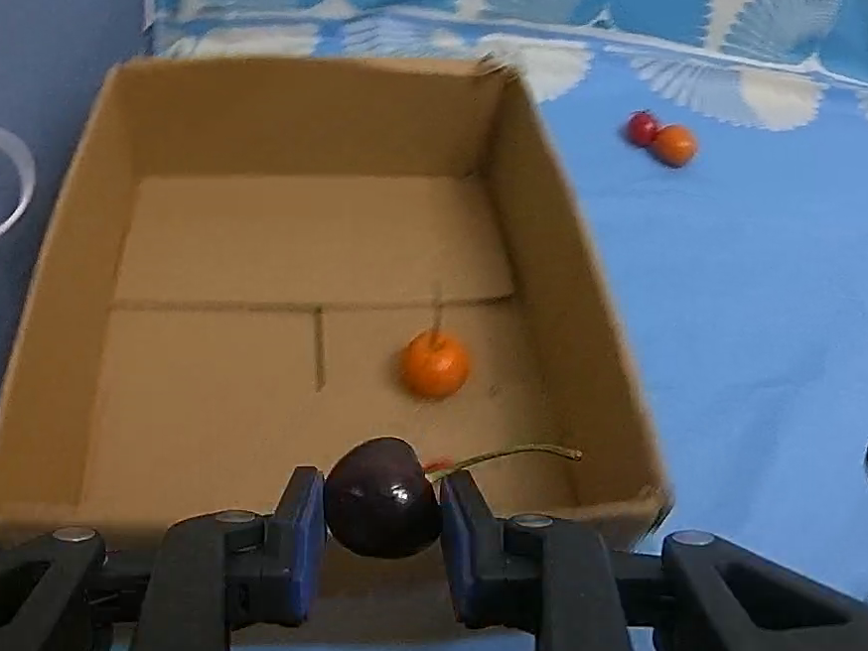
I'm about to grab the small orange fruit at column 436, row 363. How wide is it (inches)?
1.6 inches
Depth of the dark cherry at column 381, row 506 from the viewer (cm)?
13.8 centimeters
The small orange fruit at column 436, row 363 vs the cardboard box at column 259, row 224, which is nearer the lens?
the small orange fruit
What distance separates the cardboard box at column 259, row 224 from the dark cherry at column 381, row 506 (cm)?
40.3 centimeters
